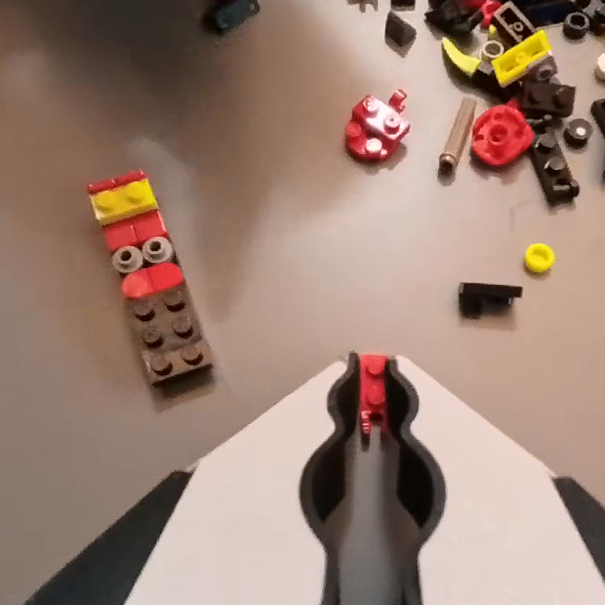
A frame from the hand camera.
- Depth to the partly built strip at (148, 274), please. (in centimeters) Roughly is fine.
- Maybe 17cm.
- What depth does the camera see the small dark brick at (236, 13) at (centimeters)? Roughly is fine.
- Close to 21cm.
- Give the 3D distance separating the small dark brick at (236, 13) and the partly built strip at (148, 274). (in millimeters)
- That's roughly 95mm.
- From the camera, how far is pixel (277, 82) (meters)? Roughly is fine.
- Depth: 0.20m.
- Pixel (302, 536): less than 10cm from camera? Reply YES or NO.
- YES.
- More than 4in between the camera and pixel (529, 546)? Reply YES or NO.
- NO.
